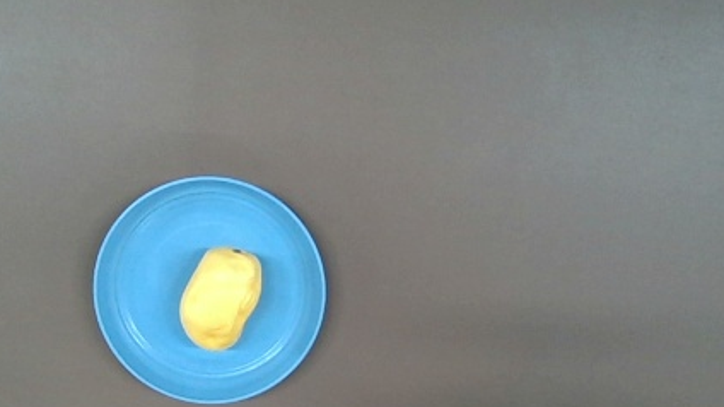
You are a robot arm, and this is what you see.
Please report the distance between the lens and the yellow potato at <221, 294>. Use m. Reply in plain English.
Relative to the camera, the yellow potato at <221, 294> sits at a depth of 0.540 m.

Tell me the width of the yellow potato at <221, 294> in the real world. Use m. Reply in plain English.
To grasp the yellow potato at <221, 294>, the gripper must open about 0.056 m.

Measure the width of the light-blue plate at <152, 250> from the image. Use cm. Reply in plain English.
The light-blue plate at <152, 250> has a width of 19.9 cm.

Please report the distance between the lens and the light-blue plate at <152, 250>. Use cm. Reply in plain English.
Measured from the camera, the light-blue plate at <152, 250> is 57.5 cm away.

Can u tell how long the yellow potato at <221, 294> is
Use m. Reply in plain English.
At full length, the yellow potato at <221, 294> measures close to 0.088 m.

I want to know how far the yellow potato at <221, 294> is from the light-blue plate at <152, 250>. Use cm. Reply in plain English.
The Euclidean distance from the yellow potato at <221, 294> to the light-blue plate at <152, 250> measures 8.1 cm.

